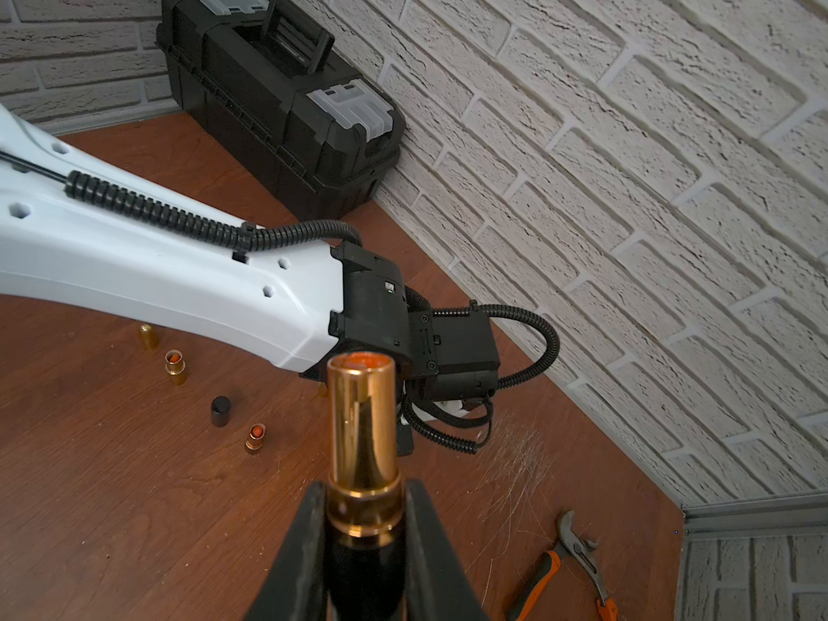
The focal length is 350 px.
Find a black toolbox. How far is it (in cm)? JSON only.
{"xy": [293, 111], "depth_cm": 49.6}
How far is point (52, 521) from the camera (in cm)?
32.6
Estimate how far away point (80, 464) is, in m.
0.352
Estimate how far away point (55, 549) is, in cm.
31.8
